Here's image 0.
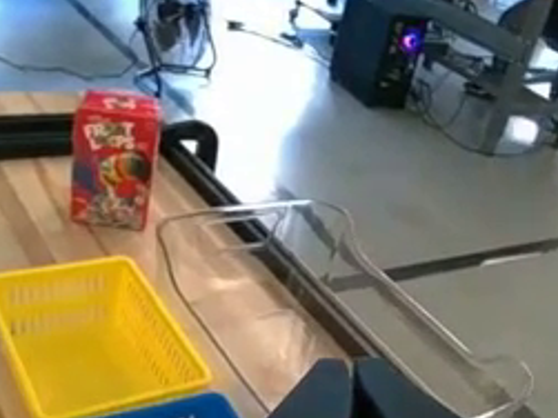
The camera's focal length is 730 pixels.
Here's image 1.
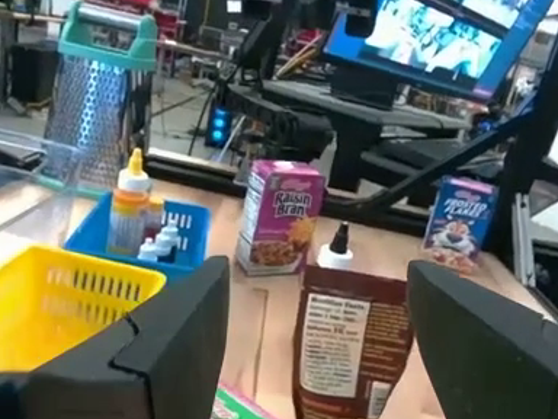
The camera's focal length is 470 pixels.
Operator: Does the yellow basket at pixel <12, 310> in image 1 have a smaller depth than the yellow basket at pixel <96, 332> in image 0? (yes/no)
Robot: Yes
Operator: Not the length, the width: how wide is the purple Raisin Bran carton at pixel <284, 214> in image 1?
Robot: Approx. 8.6 cm
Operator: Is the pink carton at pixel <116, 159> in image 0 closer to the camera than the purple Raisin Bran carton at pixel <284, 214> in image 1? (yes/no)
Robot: No
